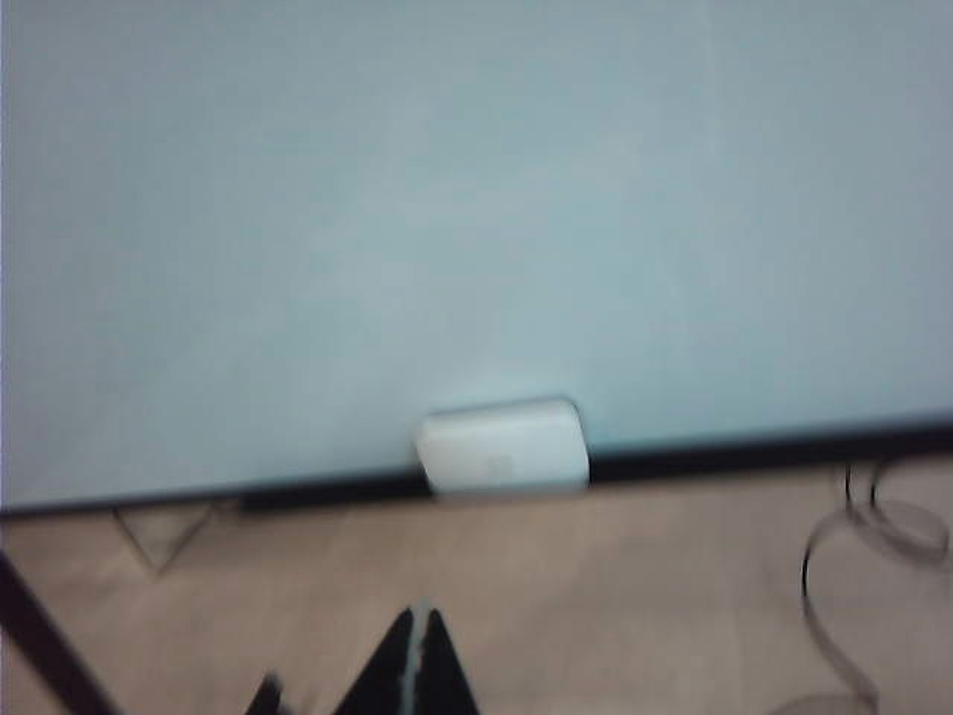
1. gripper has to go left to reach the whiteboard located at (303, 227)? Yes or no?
yes
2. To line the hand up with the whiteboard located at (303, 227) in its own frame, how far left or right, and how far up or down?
left by 12.9 centimetres, then down by 9.3 centimetres
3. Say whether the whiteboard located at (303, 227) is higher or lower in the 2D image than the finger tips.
higher
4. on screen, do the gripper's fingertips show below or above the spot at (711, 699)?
above
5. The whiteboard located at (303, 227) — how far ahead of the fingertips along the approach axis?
around 39.4 centimetres
